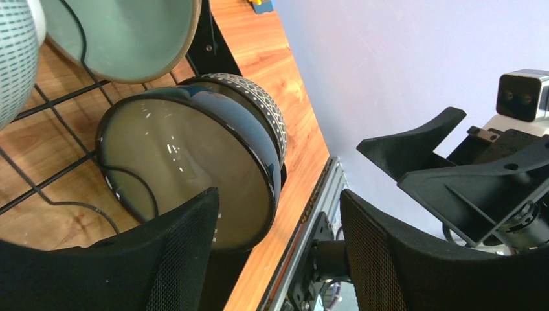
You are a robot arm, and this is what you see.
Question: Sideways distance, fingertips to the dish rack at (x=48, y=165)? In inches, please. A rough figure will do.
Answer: 6 to the left

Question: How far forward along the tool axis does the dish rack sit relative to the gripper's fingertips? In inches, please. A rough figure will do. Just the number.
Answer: 1

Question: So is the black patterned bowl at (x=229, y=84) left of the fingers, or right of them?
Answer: left

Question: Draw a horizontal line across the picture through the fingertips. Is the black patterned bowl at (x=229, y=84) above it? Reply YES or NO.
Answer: YES

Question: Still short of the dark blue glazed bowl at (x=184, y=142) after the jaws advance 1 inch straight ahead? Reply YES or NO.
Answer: YES

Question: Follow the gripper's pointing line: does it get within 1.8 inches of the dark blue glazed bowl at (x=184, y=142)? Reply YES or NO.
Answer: NO

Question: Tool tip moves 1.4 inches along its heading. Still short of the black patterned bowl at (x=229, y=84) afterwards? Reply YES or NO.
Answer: YES

